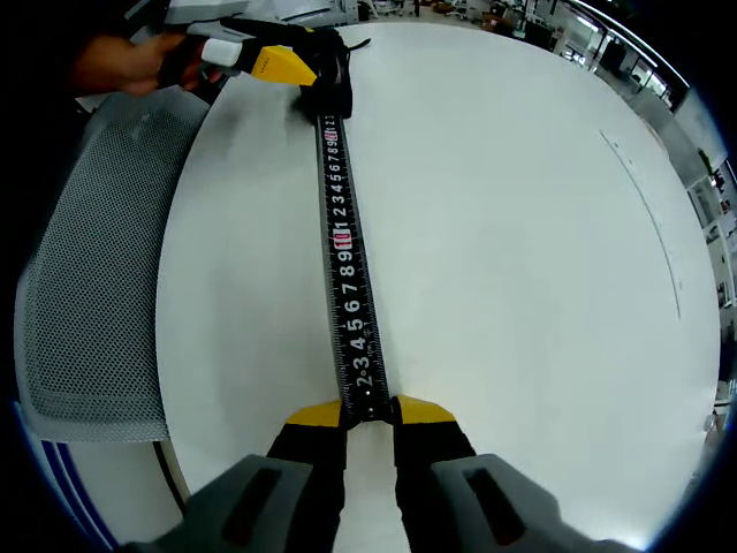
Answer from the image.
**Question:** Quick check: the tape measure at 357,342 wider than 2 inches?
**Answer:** No

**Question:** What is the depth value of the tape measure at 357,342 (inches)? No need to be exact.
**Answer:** 5 inches

